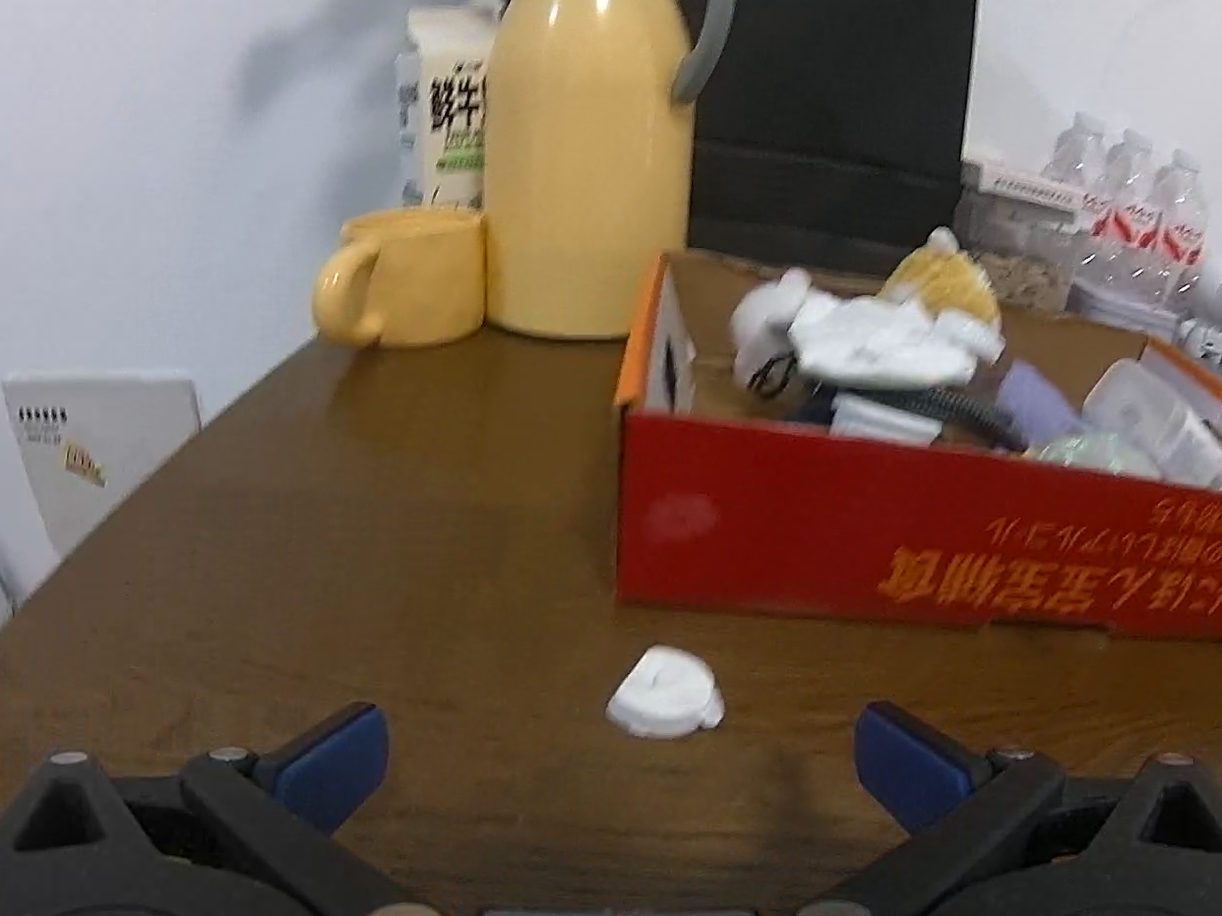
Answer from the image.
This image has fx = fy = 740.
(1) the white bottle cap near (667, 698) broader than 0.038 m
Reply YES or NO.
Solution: NO
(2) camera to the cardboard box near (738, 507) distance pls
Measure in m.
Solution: approx. 0.216 m
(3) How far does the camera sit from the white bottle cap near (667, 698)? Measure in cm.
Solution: approx. 19.7 cm
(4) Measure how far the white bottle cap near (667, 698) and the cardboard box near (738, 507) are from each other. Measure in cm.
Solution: approx. 6.0 cm
